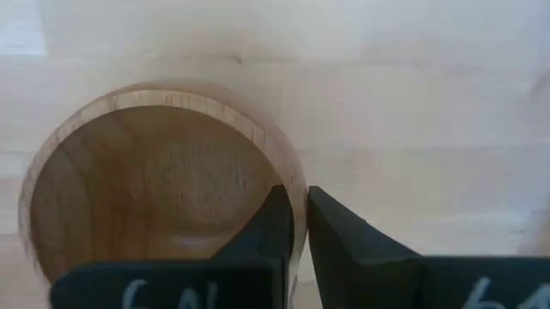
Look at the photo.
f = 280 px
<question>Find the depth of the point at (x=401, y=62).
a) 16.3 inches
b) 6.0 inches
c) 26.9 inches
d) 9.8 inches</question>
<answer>b</answer>
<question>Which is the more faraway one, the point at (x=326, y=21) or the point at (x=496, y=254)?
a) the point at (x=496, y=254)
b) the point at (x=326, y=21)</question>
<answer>a</answer>
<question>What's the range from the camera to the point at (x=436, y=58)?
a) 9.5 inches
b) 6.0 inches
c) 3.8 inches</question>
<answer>b</answer>
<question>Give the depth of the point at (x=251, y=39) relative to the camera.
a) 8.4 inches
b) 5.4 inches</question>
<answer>b</answer>
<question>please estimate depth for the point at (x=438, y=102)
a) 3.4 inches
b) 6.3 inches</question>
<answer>b</answer>
